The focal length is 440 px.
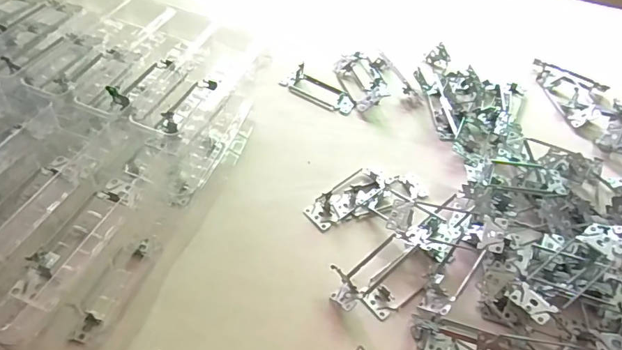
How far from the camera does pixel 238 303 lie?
391 millimetres

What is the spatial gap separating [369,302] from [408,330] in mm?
41

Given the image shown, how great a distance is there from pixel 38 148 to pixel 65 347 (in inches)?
6.18

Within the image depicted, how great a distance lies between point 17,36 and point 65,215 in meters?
0.22

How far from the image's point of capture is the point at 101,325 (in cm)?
35.1

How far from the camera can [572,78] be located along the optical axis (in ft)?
2.00

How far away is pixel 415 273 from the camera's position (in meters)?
0.42

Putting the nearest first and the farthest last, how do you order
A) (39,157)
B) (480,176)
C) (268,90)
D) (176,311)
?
(39,157), (176,311), (480,176), (268,90)

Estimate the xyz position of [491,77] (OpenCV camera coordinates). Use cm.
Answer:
(25.9, -13.9, 63.3)

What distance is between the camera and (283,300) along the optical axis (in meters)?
0.40

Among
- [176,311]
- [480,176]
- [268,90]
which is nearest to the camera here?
[176,311]

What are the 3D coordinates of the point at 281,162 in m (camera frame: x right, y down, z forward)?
(-0.033, -0.015, 0.493)

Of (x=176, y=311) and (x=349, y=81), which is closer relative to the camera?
(x=176, y=311)

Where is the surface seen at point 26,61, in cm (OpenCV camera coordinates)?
(-26.9, -10.7, 41.4)

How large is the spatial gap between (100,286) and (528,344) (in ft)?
1.20

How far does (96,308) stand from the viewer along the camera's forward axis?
356 millimetres

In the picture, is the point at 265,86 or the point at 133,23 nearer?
the point at 133,23

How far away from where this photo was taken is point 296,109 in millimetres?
553

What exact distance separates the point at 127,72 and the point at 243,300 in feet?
0.78

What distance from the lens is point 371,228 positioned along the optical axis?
45.2cm

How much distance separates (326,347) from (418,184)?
0.21m

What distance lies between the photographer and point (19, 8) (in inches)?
17.96

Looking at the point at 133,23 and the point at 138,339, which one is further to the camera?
the point at 133,23
